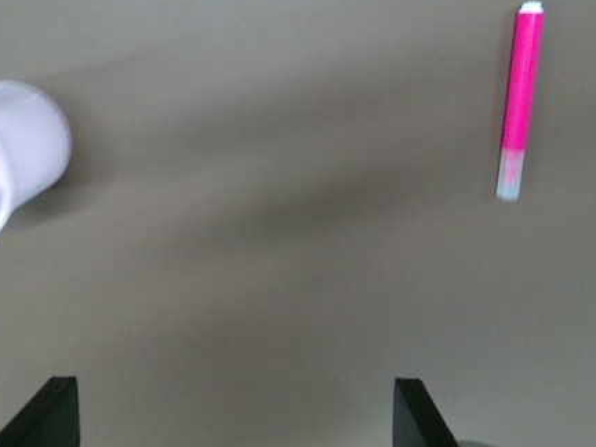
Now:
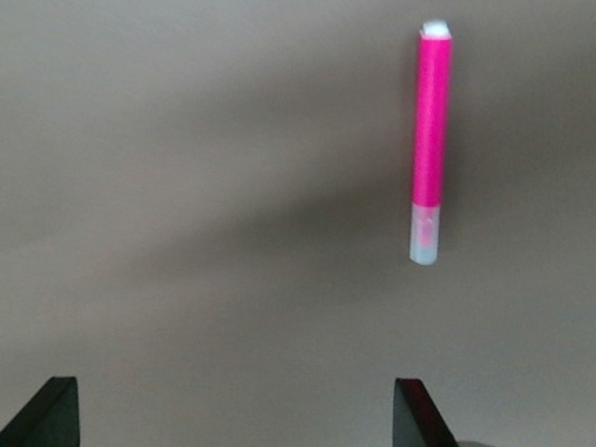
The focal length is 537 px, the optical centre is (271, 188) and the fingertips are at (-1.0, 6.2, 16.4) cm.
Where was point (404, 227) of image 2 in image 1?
[493, 168]
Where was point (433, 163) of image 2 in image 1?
[524, 114]
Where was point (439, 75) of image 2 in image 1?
[533, 43]
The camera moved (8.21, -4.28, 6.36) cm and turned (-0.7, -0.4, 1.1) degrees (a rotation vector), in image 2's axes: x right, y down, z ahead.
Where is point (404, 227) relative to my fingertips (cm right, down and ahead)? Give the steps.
In image 1: (493, 168)
Lens distortion: small
Corrected for the turn = (493, 168) rotated by (0.7, 0.4, -1.1) degrees = (497, 157)
Shift in x = 497 - 404 = 93 px
Pixels from centre = 497 - 271 = 226 px
Depth = (focal length * move right - pixels from centre * move ahead) / shift = (537 * 8.21 - 226 * 6.36) / 93 = (4408.77 - 1437.36) / 93 = 2971.41 / 93 = 32.0 cm
Right of the camera = (x - centre x) * depth / focal length = (404 - 271) * 32.0 / 537 = 7.9 cm
Down from the camera = (y - centre y) * depth / focal length = (227 - 188) * 32.0 / 537 = 2.3 cm
From the fingertips = (right, down, depth) - fingertips = (7.9, 2.3, 32.0) - (-1.0, 6.2, 16.4) = (8.9, -3.9, 15.6) cm
Would closing now pinch that exact spot? no
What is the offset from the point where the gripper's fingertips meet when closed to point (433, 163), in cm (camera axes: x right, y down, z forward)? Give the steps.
In image 1: (524, 114)
Lens distortion: small
Corrected for the turn = (524, 114) rotated by (0.7, 0.4, -1.1) degrees = (528, 102)
Shift in x = 528 - 433 = 95 px
Pixels from centre = 528 - 271 = 257 px
Depth = (focal length * move right - pixels from centre * move ahead) / shift = (537 * 8.21 - 257 * 6.36) / 95 = (4408.77 - 1634.52) / 95 = 2774.25 / 95 = 29.2 cm
Right of the camera = (x - centre x) * depth / focal length = (433 - 271) * 29.2 / 537 = 8.8 cm
Down from the camera = (y - centre y) * depth / focal length = (163 - 188) * 29.2 / 537 = -1.4 cm
From the fingertips = (right, down, depth) - fingertips = (8.8, -1.4, 29.2) - (-1.0, 6.2, 16.4) = (9.8, -7.6, 12.8) cm
Would closing now pinch that exact spot? no
